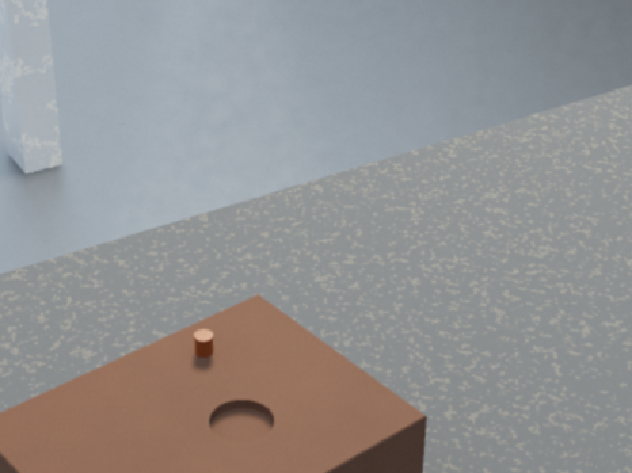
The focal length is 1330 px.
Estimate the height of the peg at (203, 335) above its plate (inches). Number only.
0.3
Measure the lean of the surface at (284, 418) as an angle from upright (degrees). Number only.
90
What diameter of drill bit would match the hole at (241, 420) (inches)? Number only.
1.0
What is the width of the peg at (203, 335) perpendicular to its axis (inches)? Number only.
0.3
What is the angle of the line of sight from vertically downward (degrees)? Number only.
57
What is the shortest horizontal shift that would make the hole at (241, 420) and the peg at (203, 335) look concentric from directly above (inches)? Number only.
1.7
